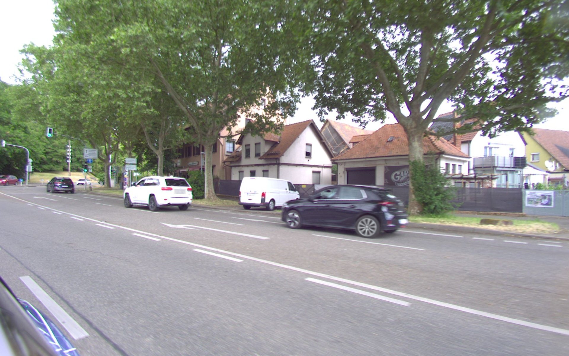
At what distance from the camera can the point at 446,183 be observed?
523 inches

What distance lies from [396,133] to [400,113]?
1288 cm

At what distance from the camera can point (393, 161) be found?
2412cm

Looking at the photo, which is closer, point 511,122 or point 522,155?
point 511,122

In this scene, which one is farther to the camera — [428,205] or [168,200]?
[168,200]

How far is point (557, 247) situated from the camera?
6.87 meters

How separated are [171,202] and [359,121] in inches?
454

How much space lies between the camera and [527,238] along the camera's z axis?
814 cm

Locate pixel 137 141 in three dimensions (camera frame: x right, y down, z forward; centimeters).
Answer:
(-1593, -379, 3298)

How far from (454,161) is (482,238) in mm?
16993

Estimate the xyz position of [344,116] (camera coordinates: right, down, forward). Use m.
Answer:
(4.19, -3.80, 19.26)

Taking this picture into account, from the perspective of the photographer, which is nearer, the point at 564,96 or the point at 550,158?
the point at 564,96

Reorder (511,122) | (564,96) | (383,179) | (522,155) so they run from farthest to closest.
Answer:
(522,155), (383,179), (511,122), (564,96)

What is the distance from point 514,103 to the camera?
14.3m

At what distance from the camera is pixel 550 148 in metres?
40.1

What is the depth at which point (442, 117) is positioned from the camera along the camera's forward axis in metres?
13.9

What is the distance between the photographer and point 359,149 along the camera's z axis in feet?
90.5

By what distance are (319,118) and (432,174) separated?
7.76 metres

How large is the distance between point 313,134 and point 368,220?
72.4 feet

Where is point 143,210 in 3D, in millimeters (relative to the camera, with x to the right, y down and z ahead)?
(-7246, 1716, 15718)

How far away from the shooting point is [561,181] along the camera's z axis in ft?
114

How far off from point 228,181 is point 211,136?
8.02m

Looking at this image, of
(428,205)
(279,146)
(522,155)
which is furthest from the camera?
(522,155)
